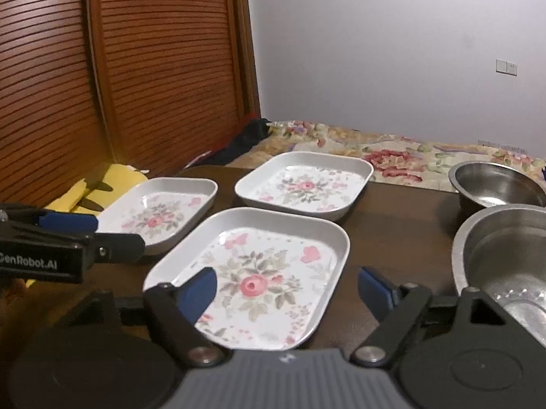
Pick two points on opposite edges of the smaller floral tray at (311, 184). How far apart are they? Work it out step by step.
Physical size: about 14.6 cm
Edge pixels: (250, 172), (360, 192)
Size in pixels = sqrt((360 - 250)^2 + (192 - 172)^2) = 112 px
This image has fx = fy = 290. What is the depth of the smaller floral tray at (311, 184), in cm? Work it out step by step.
Distance = focal length * physical size / size in pixels = 290 * 14.6 / 112 = 37.8 cm
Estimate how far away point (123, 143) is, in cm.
78.9
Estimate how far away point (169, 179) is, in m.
0.393
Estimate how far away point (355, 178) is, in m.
0.377
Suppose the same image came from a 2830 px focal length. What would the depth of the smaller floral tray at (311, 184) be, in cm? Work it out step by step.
Distance = focal length * physical size / size in pixels = 2830 * 14.6 / 112 = 368.9 cm
